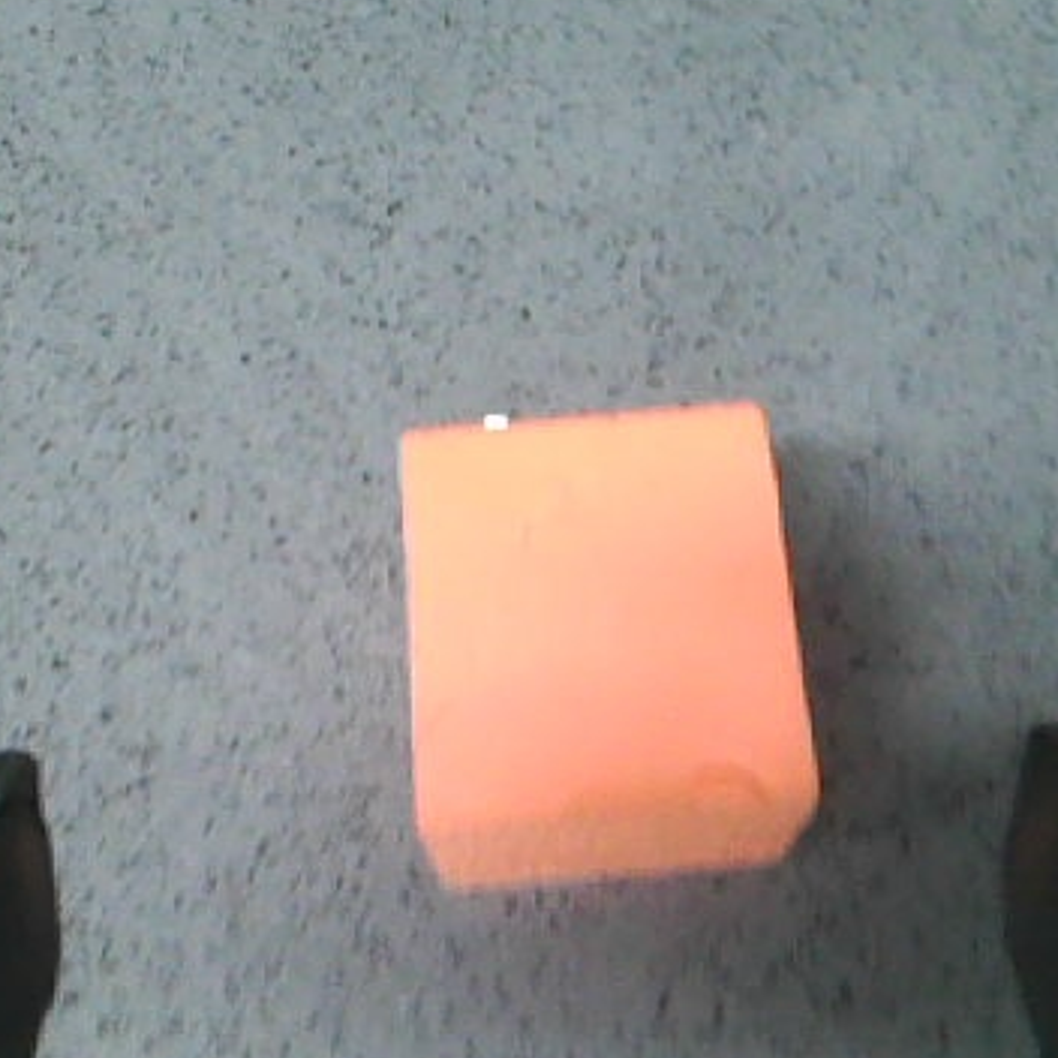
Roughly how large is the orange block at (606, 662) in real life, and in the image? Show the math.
Physical size ≈ 7.9 cm
Endpoints: (587, 417), (623, 873)
Size in the image = √((623 − 587)² + (873 − 417)²) = 457 px
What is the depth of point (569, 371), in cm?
31.0
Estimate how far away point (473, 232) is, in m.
0.325
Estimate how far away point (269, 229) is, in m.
0.327
